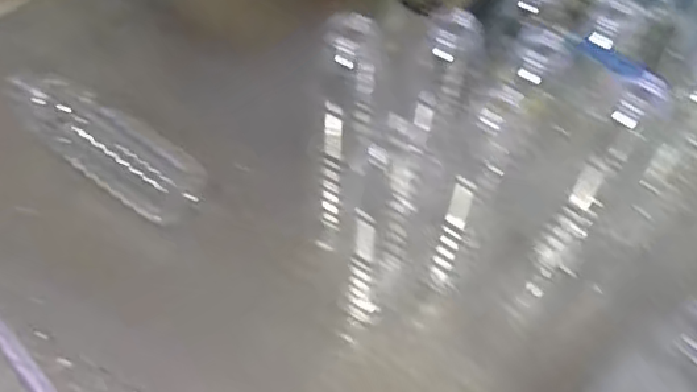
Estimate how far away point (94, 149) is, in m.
0.649
